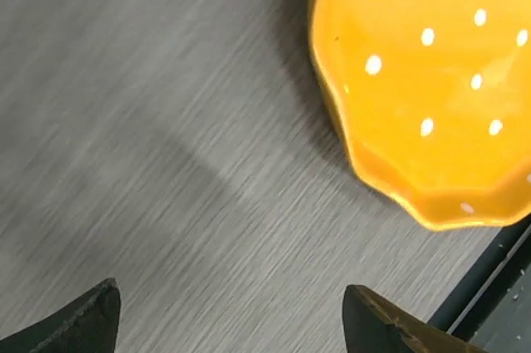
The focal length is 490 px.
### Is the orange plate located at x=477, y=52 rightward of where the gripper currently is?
yes

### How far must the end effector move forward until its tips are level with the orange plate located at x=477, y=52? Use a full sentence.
In the pointing direction, the distance still to close between the jaws and the orange plate located at x=477, y=52 is 112 mm.

